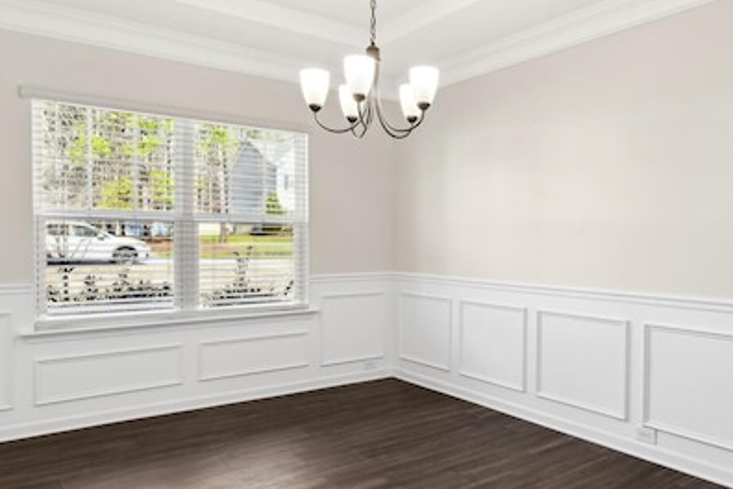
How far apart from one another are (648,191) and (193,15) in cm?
312

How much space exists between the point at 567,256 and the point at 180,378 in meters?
2.94

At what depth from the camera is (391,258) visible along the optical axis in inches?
222

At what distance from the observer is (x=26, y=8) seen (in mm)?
4070

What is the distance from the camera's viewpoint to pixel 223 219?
15.8 ft

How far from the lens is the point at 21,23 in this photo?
410 cm

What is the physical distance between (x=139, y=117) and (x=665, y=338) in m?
3.77

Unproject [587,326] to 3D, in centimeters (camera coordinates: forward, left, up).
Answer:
(382, -144, -54)

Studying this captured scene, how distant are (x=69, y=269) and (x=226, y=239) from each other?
1.07m

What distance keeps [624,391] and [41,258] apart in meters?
3.79

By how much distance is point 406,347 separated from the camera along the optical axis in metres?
5.50

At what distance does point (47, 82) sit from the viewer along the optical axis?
4.19 metres

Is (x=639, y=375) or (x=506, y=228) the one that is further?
(x=506, y=228)

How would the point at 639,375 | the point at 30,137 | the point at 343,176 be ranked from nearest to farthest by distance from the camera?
the point at 639,375, the point at 30,137, the point at 343,176

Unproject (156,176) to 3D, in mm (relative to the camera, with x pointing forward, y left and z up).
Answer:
(4591, 1474, 481)

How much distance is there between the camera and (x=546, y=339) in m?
4.11

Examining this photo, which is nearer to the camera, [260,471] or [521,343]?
[260,471]

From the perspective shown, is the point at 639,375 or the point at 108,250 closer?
the point at 639,375

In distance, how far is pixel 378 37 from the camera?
4587mm

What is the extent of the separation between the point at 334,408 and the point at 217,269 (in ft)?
4.54

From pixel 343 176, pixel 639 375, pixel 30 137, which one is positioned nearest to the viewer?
pixel 639 375

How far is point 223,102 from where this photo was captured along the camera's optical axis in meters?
4.79

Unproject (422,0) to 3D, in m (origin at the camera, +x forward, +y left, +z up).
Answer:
(4.11, -0.39, 1.64)
